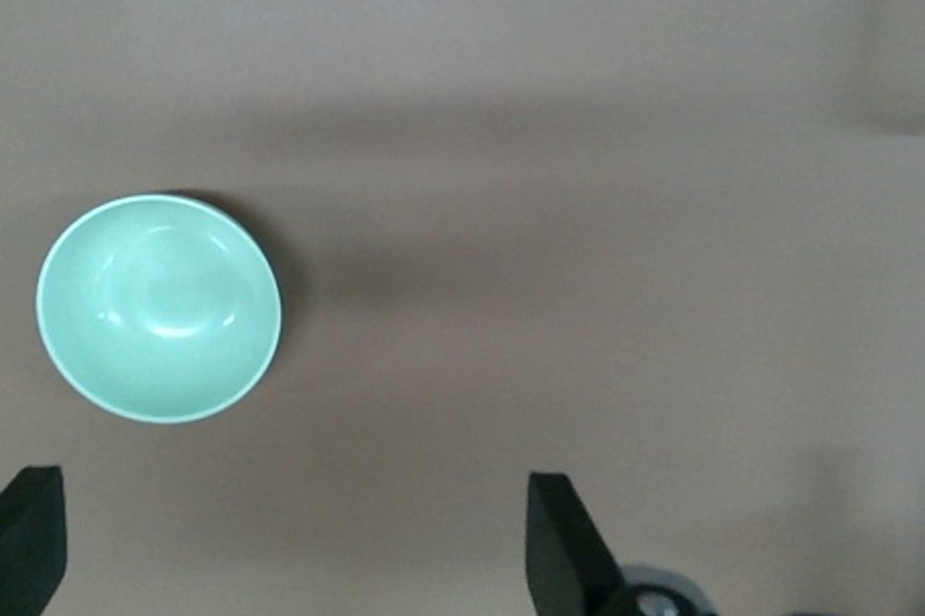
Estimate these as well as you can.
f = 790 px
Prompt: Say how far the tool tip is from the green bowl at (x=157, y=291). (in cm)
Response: 34

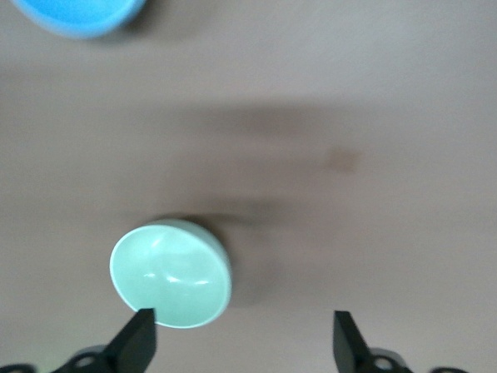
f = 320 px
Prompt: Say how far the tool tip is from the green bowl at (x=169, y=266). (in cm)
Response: 25

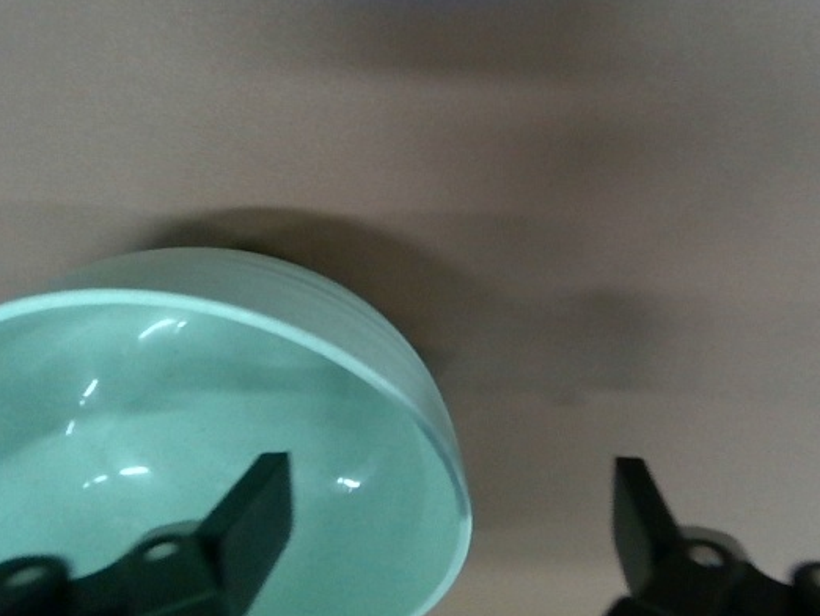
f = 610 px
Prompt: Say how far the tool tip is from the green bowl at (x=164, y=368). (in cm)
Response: 9

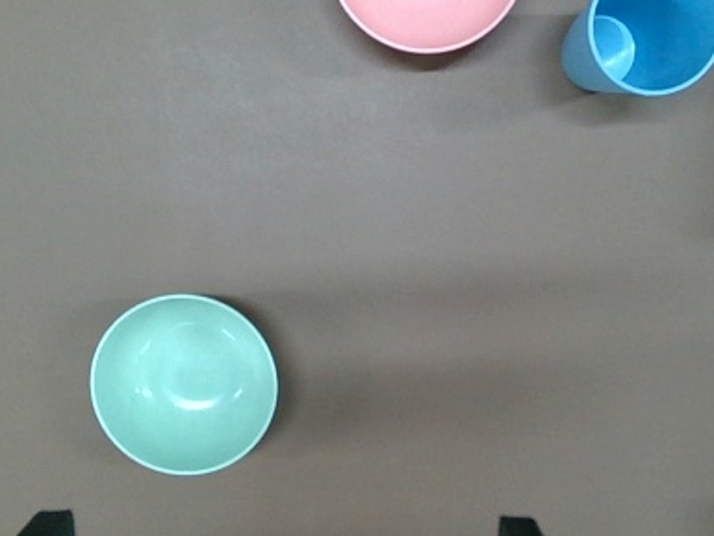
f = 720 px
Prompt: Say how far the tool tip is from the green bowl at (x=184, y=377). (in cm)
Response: 42

